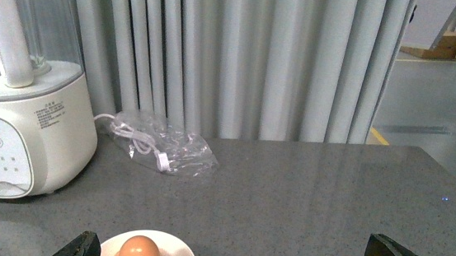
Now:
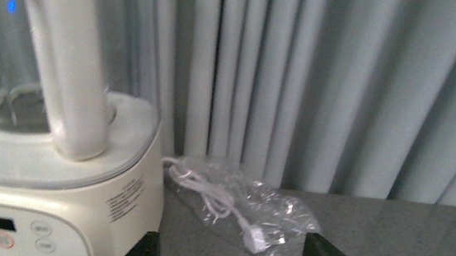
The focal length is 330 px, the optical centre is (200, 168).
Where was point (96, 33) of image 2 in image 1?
[15, 4]
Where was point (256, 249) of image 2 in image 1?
[161, 167]
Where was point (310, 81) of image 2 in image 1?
[205, 47]
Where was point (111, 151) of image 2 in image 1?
[39, 84]
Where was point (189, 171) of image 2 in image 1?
[123, 123]
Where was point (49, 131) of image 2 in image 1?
[0, 75]
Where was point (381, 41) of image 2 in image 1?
[247, 13]
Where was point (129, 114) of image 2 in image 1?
[61, 69]
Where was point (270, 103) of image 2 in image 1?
[177, 66]
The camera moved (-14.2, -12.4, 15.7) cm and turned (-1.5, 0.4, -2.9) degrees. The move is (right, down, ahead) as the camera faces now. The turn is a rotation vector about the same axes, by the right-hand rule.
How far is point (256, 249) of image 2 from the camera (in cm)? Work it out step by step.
In image 1: (161, 167)
Lens distortion: small
Corrected for the turn = (161, 167) rotated by (1.5, -0.4, 2.9) degrees = (159, 156)
Disparity in x = 159 - 256 = -97 px
Pixels from centre = 159 - 200 = -41 px
Depth = (focal length × move right - pixels from centre × move ahead) / disparity = (330 × (-14.2) - (-41) × 15.7) / (-97) = (-4686 - (-643.7)) / (-97) = -4042.3 / (-97) = 41.7 cm
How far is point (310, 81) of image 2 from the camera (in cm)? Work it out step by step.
In image 1: (205, 47)
Lens distortion: small
Corrected for the turn = (205, 47) rotated by (1.5, -0.4, 2.9) degrees = (209, 37)
Disparity in x = 209 - 310 = -101 px
Pixels from centre = 209 - 200 = 9 px
Depth = (focal length × move right - pixels from centre × move ahead) / disparity = (330 × (-14.2) - 9 × 15.7) / (-101) = (-4686 - 141.3) / (-101) = -4827.3 / (-101) = 47.8 cm
